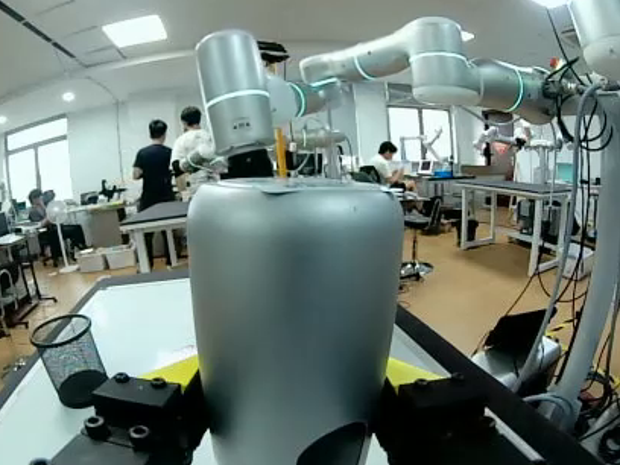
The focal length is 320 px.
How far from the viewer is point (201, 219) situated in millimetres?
73

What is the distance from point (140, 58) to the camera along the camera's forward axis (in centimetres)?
313.4

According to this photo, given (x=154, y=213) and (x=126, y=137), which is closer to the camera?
(x=154, y=213)

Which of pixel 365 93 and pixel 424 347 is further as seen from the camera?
pixel 365 93

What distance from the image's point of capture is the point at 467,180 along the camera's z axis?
138.34 inches

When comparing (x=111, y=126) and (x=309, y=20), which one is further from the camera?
(x=111, y=126)

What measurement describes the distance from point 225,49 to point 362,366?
45.9cm

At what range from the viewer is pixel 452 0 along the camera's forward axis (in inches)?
93.85

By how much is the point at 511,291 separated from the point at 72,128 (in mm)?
6642

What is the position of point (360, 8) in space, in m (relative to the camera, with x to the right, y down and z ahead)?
(0.565, -2.365, 2.761)

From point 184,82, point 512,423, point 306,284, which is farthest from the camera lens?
point 184,82

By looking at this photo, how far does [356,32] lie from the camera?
342.0cm

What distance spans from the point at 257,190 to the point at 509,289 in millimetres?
2727

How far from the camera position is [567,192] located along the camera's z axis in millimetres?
2319

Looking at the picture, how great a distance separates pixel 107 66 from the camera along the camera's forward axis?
3.016 m

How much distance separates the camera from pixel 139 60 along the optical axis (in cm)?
313.0

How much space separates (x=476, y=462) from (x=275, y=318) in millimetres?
59

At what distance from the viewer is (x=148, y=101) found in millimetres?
4580

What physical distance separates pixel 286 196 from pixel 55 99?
5526 mm

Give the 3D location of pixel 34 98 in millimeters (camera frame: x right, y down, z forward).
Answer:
(-3958, -2014, 3051)

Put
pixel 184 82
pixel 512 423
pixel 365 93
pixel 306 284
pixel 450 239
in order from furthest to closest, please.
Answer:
pixel 365 93 > pixel 184 82 > pixel 450 239 > pixel 512 423 > pixel 306 284

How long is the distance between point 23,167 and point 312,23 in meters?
5.709

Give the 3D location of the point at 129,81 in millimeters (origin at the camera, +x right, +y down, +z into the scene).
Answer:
(-2593, -2243, 3783)
